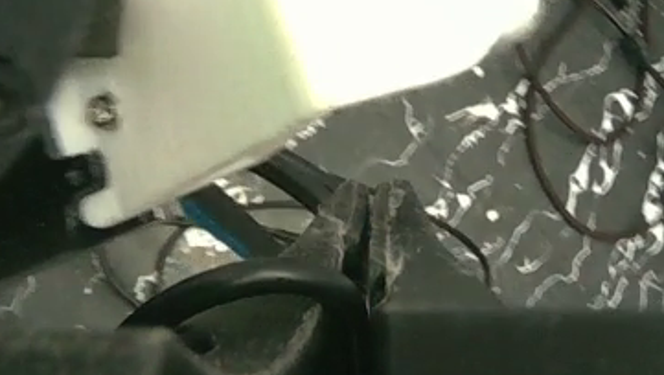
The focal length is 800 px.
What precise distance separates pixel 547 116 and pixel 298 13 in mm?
437

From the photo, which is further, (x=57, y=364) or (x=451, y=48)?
(x=451, y=48)

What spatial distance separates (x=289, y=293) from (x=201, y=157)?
30mm

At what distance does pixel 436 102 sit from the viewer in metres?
0.485

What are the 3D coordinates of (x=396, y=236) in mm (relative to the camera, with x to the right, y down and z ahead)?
(9, 7, 112)

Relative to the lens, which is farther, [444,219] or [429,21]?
[444,219]

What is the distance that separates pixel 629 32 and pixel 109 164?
1.559 ft

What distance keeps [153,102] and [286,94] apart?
27mm

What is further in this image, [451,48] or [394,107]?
[394,107]

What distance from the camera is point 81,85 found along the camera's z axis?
12.5 cm

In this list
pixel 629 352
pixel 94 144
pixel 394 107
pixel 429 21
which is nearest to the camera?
pixel 629 352

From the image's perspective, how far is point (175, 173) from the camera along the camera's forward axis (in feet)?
0.389

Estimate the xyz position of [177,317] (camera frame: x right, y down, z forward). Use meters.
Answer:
(-0.016, 0.013, 0.088)

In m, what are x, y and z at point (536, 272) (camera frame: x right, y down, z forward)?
(0.127, 0.053, 0.493)

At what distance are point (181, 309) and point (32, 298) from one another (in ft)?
1.150

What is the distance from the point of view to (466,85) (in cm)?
49.2

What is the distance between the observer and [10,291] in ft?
1.343

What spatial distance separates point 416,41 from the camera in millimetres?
101

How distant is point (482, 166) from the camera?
0.490 metres

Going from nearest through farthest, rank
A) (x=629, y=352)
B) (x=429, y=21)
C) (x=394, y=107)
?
(x=629, y=352) < (x=429, y=21) < (x=394, y=107)

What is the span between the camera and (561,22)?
51.8 centimetres

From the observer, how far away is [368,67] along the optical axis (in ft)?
0.321
